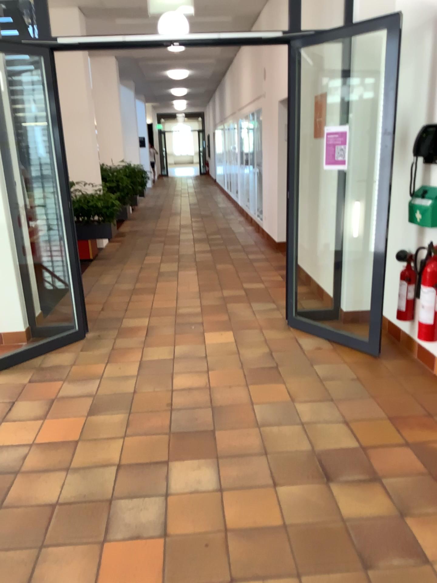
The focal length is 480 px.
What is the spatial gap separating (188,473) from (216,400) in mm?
724

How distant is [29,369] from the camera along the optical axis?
363 cm

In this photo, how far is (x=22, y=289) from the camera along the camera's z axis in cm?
404

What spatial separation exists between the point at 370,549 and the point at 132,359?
2.27 meters

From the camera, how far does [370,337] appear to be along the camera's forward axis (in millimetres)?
3660

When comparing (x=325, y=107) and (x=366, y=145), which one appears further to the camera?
(x=325, y=107)

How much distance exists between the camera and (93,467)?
247 centimetres

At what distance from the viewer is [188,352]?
3.82 m

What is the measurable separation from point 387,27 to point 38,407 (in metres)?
3.29

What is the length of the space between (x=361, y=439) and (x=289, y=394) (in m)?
0.62

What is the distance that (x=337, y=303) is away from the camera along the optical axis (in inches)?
172

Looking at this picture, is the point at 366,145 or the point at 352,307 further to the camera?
the point at 352,307

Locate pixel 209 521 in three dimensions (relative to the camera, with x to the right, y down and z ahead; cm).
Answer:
(-4, 103, 209)

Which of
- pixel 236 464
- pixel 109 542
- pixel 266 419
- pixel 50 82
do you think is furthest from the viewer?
pixel 50 82

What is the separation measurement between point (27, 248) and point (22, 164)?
0.74m

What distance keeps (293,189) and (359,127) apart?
72 centimetres

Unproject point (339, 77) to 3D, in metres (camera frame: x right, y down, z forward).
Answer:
(1.02, -1.74, 4.01)

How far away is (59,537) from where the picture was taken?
2021 mm

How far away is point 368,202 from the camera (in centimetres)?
392

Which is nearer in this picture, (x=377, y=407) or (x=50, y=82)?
(x=377, y=407)

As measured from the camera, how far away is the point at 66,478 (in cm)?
239

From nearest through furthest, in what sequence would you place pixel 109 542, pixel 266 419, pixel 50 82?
1. pixel 109 542
2. pixel 266 419
3. pixel 50 82

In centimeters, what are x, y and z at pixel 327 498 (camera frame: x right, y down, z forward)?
(51, 98, 219)
